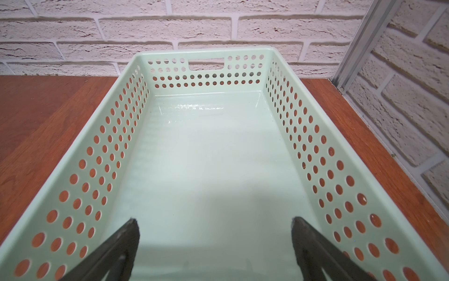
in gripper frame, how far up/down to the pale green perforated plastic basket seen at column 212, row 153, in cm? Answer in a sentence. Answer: It's 3.7 centimeters down in the gripper's frame.
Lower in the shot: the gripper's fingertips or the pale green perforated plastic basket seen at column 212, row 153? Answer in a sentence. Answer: The gripper's fingertips are lower in the shot.
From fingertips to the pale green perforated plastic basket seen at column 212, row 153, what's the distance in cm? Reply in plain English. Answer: Distance from the fingertips to the pale green perforated plastic basket: 14.8 centimeters.
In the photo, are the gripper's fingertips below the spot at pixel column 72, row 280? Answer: No.
